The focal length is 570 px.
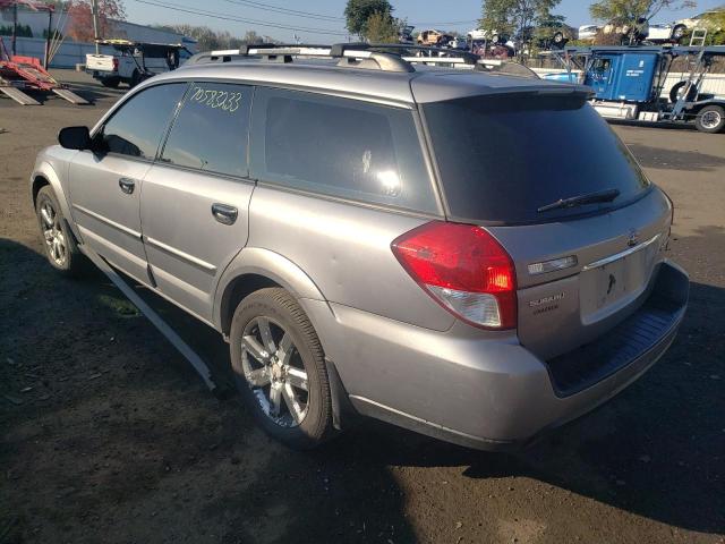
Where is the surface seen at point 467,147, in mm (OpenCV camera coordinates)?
(415, -491, 2242)

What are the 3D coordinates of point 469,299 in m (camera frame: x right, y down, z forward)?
(0.39, 0.10, 2.07)

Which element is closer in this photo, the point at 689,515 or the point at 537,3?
the point at 689,515

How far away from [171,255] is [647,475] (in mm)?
2821

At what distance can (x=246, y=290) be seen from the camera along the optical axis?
9.79ft

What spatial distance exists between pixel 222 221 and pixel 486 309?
1490 millimetres

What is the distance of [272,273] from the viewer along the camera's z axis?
2.61 metres

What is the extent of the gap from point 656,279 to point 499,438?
1551 mm

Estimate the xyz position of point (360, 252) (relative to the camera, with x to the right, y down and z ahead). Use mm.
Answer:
(-7, -80, 2271)

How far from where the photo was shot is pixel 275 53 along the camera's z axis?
3.31 metres

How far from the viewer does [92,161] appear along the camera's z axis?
4043 millimetres

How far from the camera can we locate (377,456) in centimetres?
286

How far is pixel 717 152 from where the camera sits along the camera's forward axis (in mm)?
15492

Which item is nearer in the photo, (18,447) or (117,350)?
(18,447)

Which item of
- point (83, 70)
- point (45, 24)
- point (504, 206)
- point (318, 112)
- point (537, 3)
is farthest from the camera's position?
point (45, 24)

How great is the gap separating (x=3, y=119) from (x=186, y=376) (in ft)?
46.6

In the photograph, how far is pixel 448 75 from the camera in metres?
2.59

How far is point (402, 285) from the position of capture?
2164mm

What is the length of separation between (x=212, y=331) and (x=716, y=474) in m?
3.15

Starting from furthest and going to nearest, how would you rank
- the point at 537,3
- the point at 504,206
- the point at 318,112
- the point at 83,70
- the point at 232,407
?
the point at 537,3 → the point at 83,70 → the point at 232,407 → the point at 318,112 → the point at 504,206

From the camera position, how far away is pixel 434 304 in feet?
6.91

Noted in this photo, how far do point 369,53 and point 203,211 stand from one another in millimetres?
1185

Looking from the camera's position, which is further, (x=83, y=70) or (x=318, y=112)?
(x=83, y=70)
